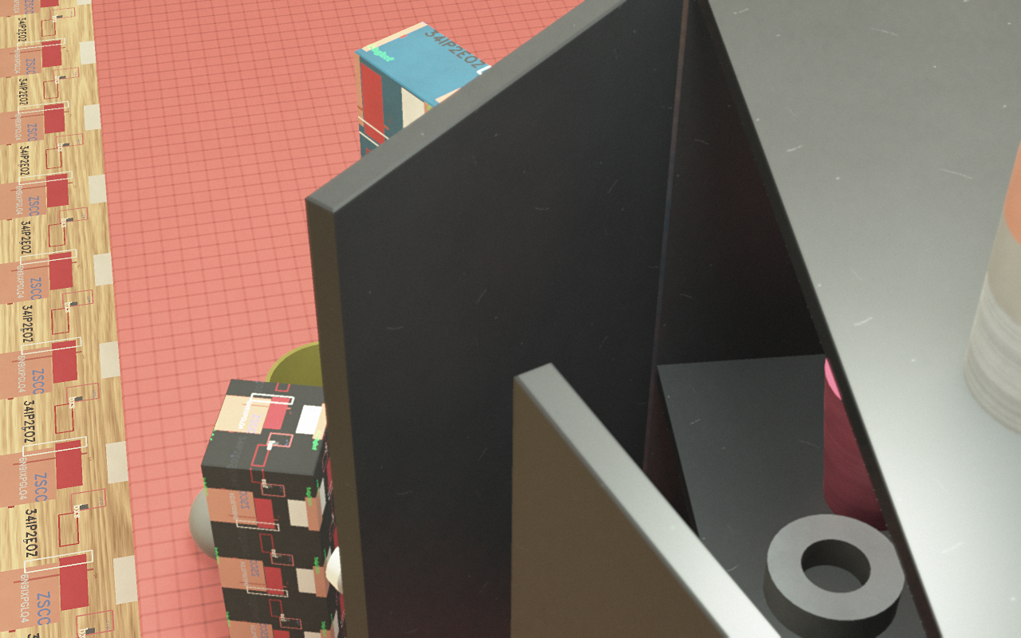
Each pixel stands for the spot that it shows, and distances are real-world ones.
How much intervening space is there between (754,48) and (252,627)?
508 millimetres

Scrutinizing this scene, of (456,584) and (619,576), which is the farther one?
(456,584)

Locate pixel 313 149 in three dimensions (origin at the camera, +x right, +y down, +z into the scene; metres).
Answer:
(-0.175, -0.150, 1.465)

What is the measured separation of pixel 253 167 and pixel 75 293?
1111 millimetres

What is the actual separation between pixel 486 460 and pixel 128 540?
1.432 m

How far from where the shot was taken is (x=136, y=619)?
2.018 m

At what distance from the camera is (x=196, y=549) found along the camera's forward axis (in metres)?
1.122

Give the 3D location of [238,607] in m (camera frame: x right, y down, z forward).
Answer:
(-0.162, 0.172, 0.985)

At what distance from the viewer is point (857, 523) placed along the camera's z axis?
30.71 inches

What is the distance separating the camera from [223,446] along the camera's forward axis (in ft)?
2.999

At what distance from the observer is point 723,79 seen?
768 mm

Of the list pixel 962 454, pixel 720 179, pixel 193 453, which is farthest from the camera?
pixel 193 453

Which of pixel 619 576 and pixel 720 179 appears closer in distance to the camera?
pixel 619 576

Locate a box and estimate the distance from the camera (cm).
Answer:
(273,511), 92.3 cm

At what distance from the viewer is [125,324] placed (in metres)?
1.291

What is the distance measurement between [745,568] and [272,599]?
32.0 cm

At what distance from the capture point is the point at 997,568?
47.0 centimetres

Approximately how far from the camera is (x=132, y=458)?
118.5 centimetres
